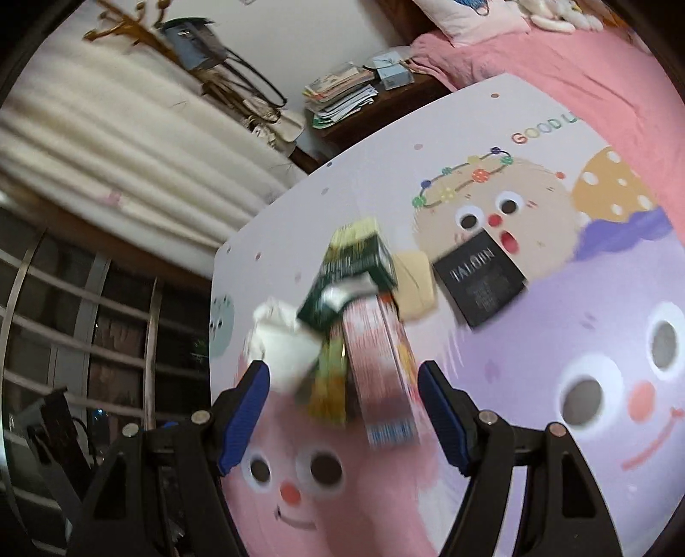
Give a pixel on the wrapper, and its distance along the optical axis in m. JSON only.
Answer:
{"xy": [330, 386], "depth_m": 0.227}

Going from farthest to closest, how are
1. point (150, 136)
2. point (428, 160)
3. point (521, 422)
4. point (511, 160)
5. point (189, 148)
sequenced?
point (189, 148)
point (150, 136)
point (428, 160)
point (511, 160)
point (521, 422)

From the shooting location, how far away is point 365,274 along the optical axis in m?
0.18

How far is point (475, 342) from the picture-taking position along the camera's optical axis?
19.2cm

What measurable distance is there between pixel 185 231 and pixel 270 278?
26.1 centimetres

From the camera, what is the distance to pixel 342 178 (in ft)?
1.16

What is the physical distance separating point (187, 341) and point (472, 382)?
2.114ft

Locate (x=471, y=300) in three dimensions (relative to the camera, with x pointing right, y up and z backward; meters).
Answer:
(0.103, -0.004, -0.193)

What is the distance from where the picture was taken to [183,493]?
40 mm

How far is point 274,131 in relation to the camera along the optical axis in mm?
699

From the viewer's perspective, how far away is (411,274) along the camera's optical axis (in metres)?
0.22

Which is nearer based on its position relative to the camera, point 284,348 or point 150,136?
point 284,348

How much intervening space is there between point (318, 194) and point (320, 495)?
0.40 m

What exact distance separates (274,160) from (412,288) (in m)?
0.63

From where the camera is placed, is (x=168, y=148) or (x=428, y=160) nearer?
(x=428, y=160)

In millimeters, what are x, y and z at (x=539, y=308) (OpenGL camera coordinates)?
(157, -11, -167)

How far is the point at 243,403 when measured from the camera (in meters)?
0.09

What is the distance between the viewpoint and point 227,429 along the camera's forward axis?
0.229ft

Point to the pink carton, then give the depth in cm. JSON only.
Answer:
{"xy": [381, 373], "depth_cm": 17.6}

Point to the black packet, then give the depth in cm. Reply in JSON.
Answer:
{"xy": [480, 279], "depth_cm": 19.4}
